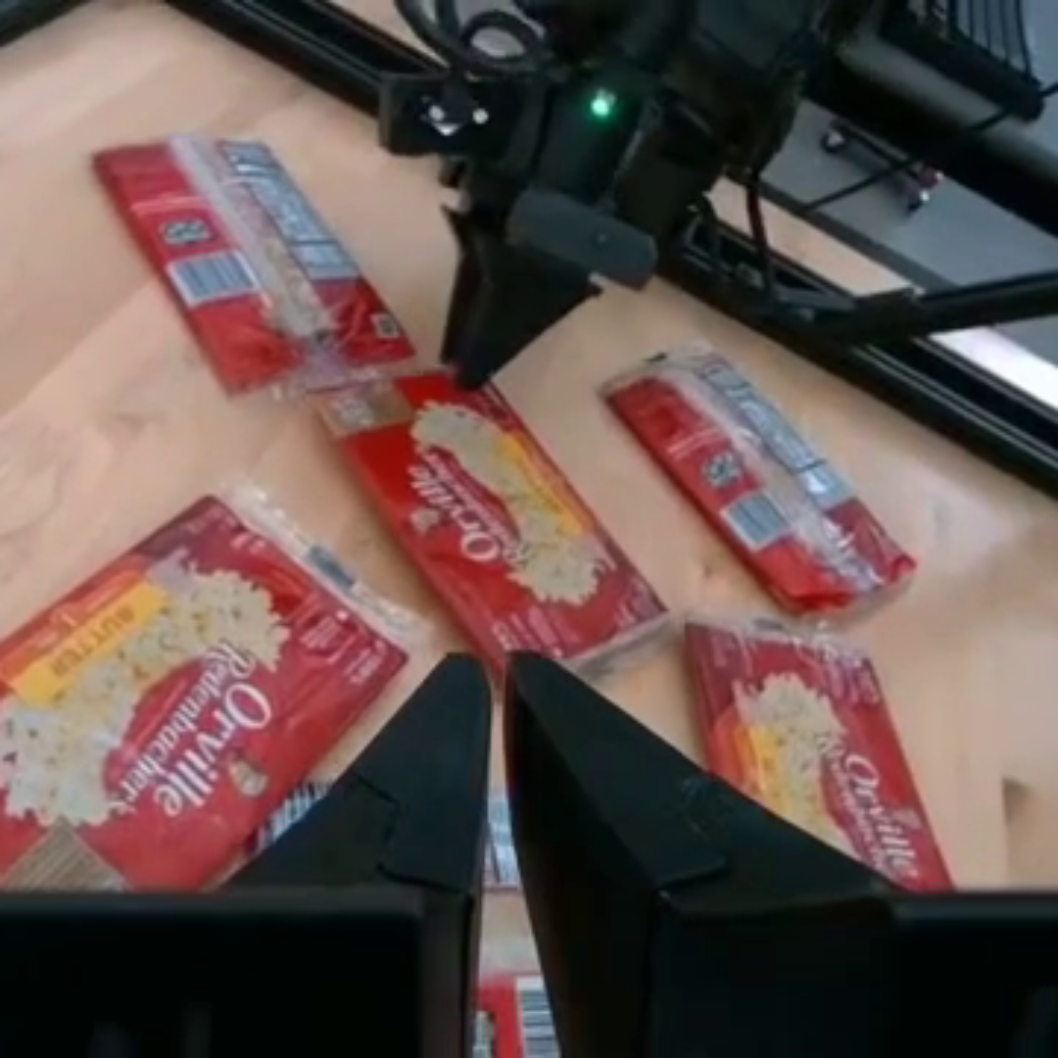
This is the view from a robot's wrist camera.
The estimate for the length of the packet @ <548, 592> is 6.3 inches.
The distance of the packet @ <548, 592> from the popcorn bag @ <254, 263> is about 8.4 inches.
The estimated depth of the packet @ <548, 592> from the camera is 15.7 inches.
